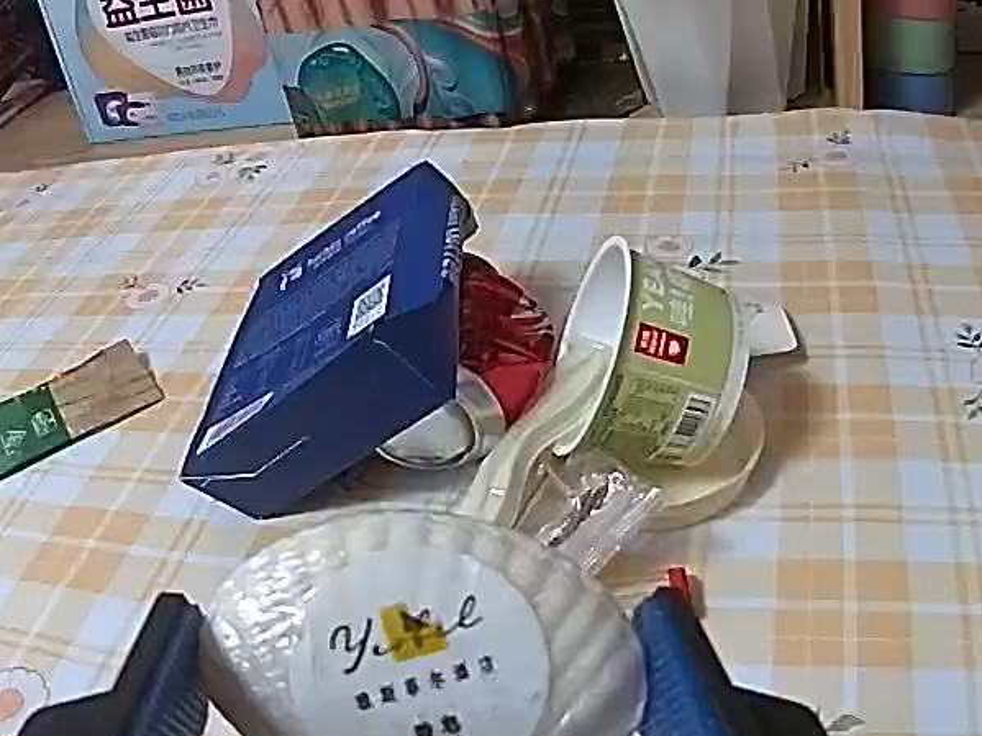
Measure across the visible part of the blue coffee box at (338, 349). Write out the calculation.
True span ≈ 13.9 cm
Endpoints: (184, 461), (459, 262)
Span in the image = √((459 - 184)² + (461 - 262)²) = 339 px
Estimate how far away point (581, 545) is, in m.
0.346
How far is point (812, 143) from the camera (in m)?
0.615
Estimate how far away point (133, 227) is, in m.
0.713
